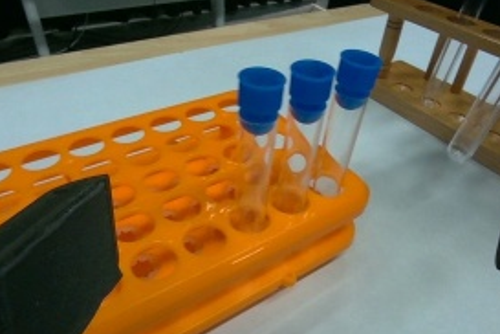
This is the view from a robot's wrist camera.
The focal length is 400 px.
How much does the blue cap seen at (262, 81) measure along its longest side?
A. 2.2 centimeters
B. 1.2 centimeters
A. 2.2 centimeters
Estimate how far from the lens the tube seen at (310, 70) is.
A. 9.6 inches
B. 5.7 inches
B. 5.7 inches
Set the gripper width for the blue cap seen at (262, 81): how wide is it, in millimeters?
14 millimeters
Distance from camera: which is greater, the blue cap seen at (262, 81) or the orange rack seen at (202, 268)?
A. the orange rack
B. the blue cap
A. the orange rack
